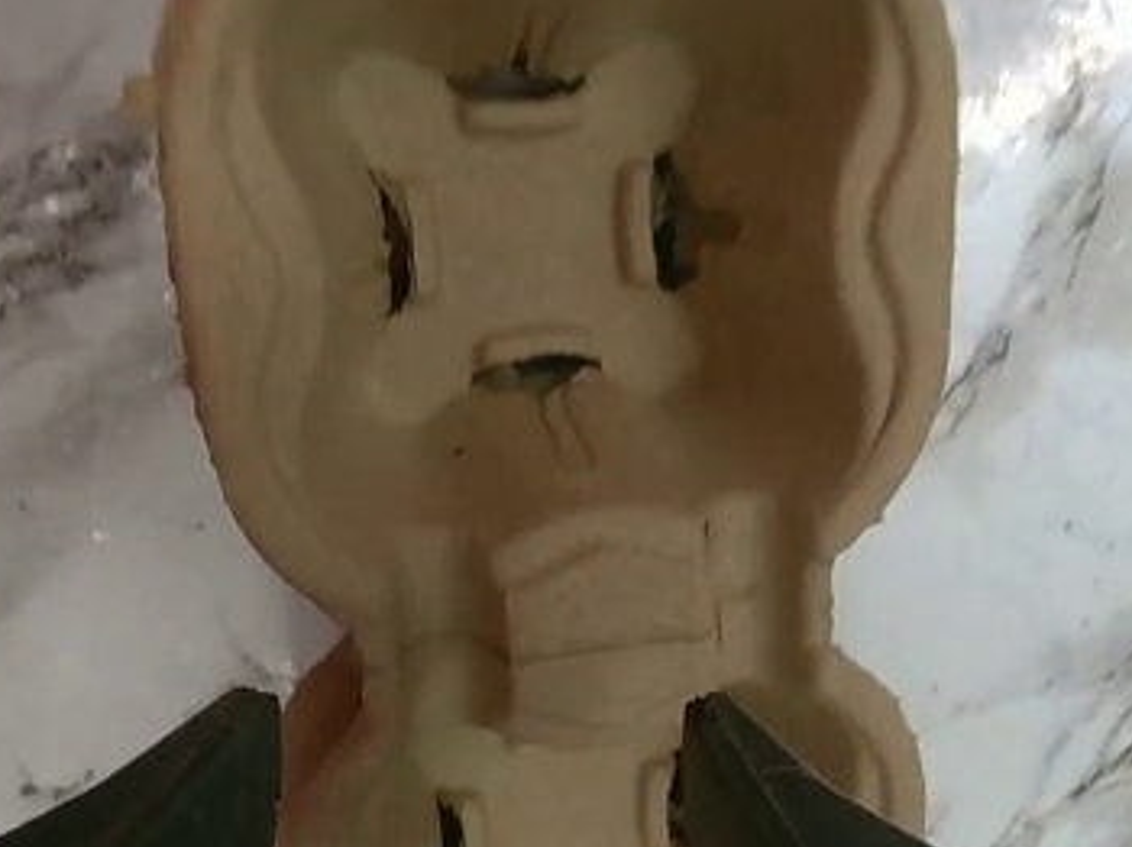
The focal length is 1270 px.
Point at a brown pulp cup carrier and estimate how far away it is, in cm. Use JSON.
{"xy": [557, 114], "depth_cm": 19.7}
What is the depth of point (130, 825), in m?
0.098
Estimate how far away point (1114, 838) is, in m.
0.300
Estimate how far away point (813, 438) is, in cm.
19.1
